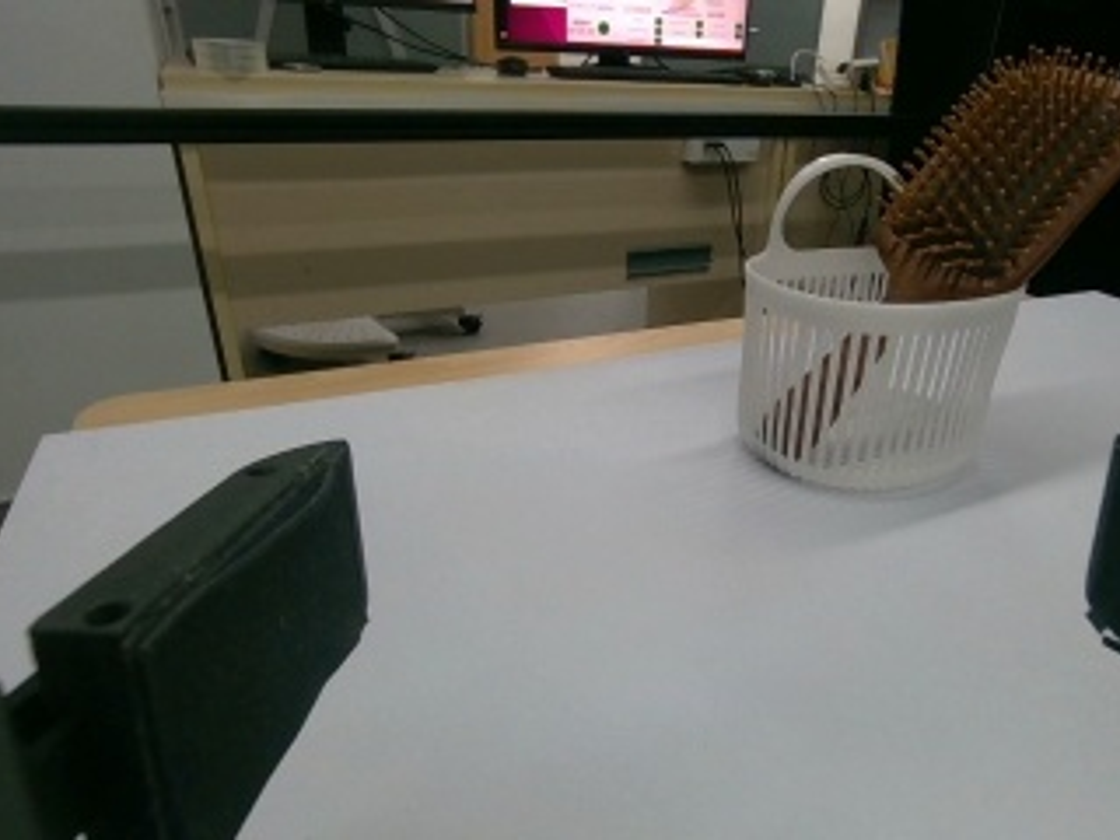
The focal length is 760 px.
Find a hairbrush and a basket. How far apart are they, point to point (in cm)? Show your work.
Hairbrush: at (1009, 166), depth ≈ 33.6 cm
Basket: at (873, 372), depth ≈ 32.1 cm
Gap across the image ≈ 11.4 cm
Depth gap = 33.6 - 32.1 = 1.5 cm
Straight-line distance = sqrt(gap across the image^2 + depth gap^2) = sqrt(11.4^2 + 1.5^2) = 11.5 cm
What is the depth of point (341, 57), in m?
1.451
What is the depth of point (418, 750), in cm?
21.4
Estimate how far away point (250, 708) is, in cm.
6.8
